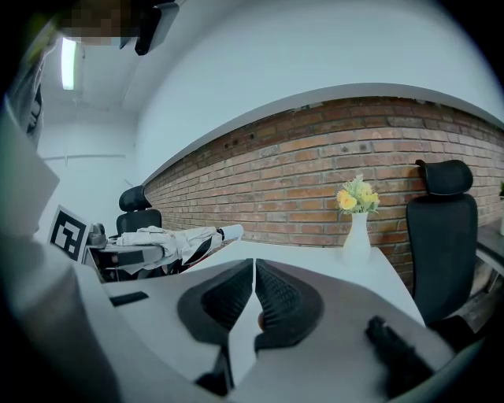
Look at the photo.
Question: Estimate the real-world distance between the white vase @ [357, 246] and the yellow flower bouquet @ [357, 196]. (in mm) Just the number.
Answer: 184

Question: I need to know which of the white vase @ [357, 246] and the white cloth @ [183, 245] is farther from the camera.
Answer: white vase

